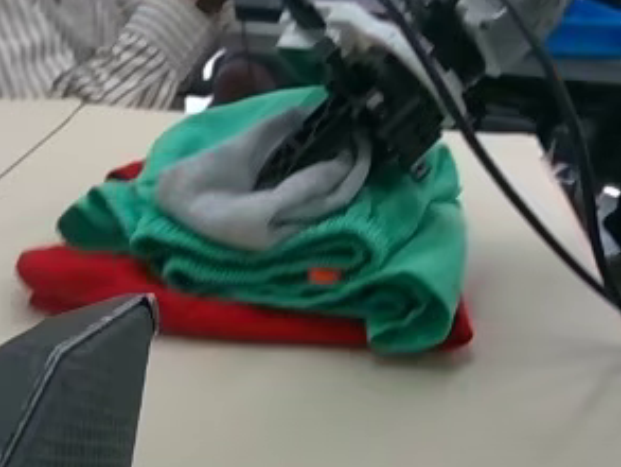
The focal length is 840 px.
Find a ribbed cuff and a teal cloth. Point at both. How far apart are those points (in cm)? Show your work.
Ribbed cuff: at (168, 18), depth ≈ 86.8 cm
Teal cloth: at (395, 249), depth ≈ 40.6 cm
Difference across the image ≈ 31.9 cm
Depth difference = 86.8 − 40.6 = 46.2 cm
Distance = √(difference across the image² + depth difference²) = √(31.9² + 46.2²) = 56.1 cm
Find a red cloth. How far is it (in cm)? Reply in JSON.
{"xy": [64, 277], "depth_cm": 40.8}
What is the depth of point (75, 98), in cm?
83.9
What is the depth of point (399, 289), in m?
0.392
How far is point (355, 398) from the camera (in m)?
0.356
